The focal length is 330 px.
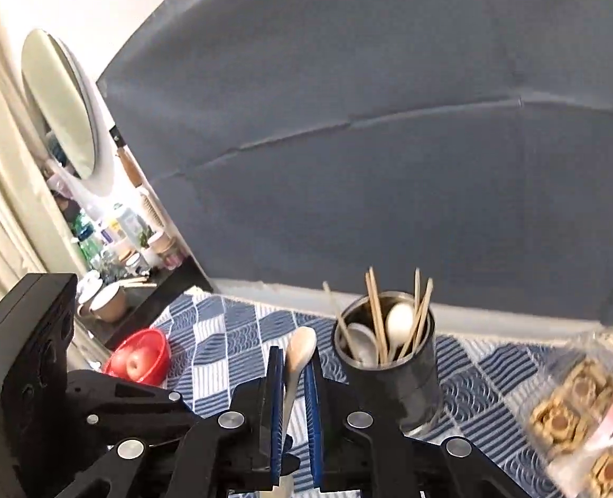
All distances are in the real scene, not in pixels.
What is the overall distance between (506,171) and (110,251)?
114.1cm

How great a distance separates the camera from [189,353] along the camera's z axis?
0.632 metres

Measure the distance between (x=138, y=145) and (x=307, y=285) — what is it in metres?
0.514

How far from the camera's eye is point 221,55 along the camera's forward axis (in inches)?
16.15

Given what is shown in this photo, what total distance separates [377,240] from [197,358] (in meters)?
0.411

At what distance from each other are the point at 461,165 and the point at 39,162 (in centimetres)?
149.3

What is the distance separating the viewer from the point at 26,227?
90.9cm

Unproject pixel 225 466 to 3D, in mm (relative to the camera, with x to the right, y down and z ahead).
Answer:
(-21, 57, 69)

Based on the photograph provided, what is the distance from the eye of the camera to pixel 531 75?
23.0cm

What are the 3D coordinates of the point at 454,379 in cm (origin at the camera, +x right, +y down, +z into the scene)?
(20.7, 17.4, 38.8)

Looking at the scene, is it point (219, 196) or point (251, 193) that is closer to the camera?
point (251, 193)

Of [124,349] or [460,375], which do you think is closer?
[460,375]

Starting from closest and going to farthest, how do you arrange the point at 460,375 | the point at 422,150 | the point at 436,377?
1. the point at 436,377
2. the point at 422,150
3. the point at 460,375

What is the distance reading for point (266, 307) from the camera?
0.676 meters

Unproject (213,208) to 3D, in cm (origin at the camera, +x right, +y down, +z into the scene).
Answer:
(-19.5, -8.7, 66.4)

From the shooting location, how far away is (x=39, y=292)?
0.109 metres

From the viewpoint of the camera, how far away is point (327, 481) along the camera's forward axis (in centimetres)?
6.5

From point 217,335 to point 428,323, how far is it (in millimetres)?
471

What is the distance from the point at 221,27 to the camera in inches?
14.84

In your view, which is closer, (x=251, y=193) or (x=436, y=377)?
(x=436, y=377)

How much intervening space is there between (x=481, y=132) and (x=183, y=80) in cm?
46.3

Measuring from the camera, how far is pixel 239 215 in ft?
2.070

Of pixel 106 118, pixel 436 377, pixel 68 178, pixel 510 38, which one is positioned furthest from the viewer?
pixel 68 178
